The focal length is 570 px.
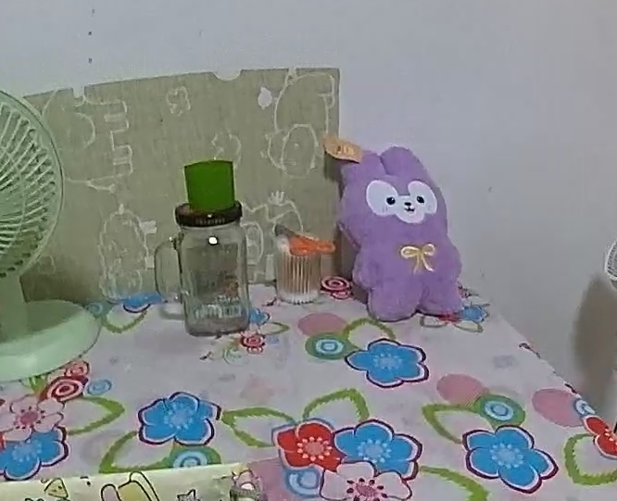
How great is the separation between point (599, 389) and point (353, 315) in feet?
2.135

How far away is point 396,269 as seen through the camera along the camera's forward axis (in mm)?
657

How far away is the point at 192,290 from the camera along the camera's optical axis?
61.2cm

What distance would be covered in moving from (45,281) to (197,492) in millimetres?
524

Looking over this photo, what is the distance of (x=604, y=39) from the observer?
778 millimetres

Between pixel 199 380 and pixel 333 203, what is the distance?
0.329m

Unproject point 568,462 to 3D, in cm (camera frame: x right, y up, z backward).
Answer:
(22.5, -16.4, -42.3)

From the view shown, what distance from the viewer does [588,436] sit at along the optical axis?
455mm

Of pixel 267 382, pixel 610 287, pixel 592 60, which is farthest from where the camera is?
pixel 610 287

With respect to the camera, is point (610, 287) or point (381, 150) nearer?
point (381, 150)

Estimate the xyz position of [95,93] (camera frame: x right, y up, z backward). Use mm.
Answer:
(-250, 202, -652)

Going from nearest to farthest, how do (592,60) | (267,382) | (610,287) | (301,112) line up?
(267,382), (301,112), (592,60), (610,287)

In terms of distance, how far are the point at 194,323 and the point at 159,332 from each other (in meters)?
0.048

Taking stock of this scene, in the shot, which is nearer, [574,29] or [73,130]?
[73,130]

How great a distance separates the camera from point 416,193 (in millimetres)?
699

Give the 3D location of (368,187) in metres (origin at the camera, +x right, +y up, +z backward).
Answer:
(0.074, 0.078, -0.697)

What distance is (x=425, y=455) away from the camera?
437mm

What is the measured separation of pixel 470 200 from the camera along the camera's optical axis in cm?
81.4

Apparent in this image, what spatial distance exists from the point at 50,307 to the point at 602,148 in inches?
33.69

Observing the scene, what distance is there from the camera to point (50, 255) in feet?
2.288

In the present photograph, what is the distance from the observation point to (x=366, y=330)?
0.639m

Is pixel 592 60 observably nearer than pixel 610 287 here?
Yes

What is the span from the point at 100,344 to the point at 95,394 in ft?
0.349
